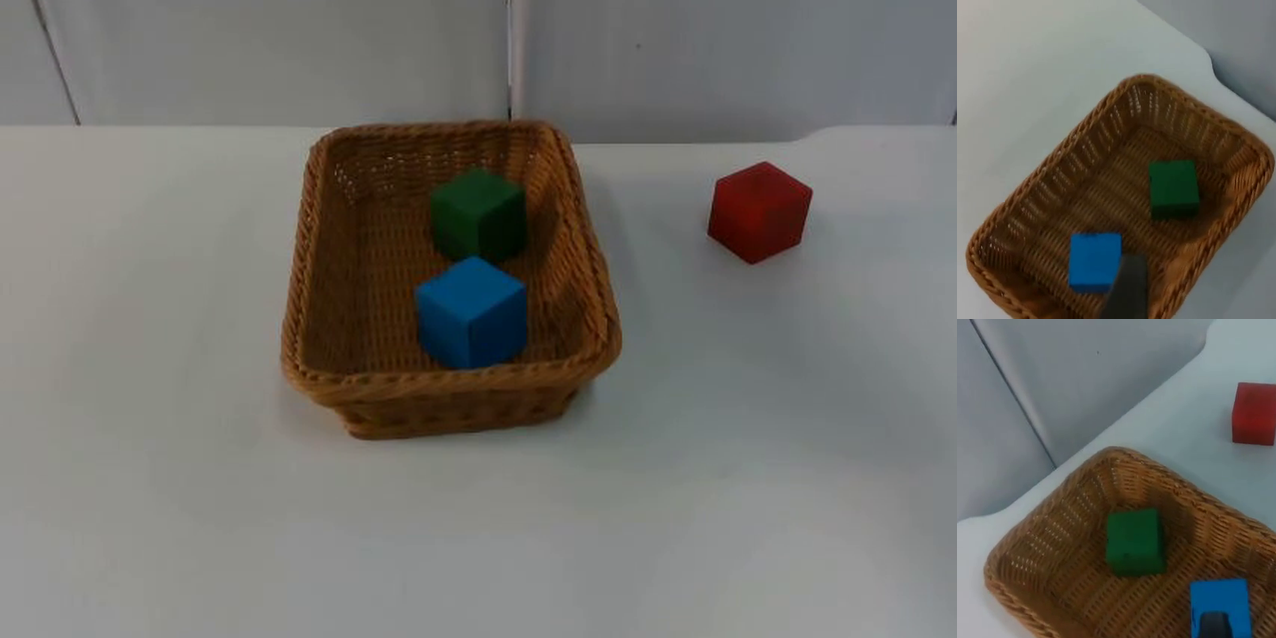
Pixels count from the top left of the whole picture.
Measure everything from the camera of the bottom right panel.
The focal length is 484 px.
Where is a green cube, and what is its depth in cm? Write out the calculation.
Position in the image: (1134, 542)
Edges: (1130, 510), (1137, 576)
Size in pixels = √((1137 - 1130)² + (576 - 510)²) = 66 px
Real size ≈ 6.7 cm
Distance from the camera = focal length × real size / size in pixels = 484 × 6.7 / 66 = 49.1 cm
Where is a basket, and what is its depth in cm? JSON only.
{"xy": [1180, 489], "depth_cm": 47.3}
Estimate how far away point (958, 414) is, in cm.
48.6
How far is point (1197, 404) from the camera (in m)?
0.613
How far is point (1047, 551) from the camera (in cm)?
49.6
